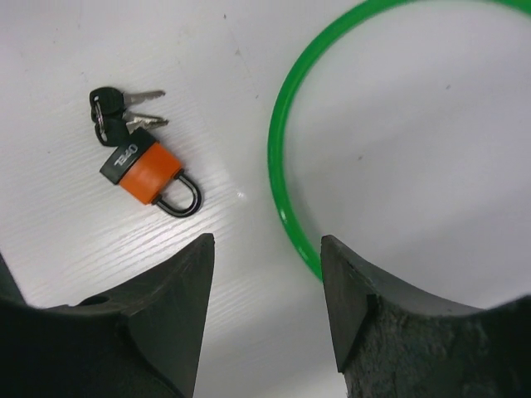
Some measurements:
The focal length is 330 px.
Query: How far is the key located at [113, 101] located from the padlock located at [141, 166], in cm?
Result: I'd say 5.6 centimeters.
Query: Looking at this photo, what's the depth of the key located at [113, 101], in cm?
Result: 24.2 centimeters.
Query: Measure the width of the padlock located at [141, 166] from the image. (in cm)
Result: It's about 4.1 centimeters across.
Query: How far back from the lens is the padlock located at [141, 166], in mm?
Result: I'd estimate 234 millimeters.
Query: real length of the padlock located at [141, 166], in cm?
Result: Probably 7.1 centimeters.
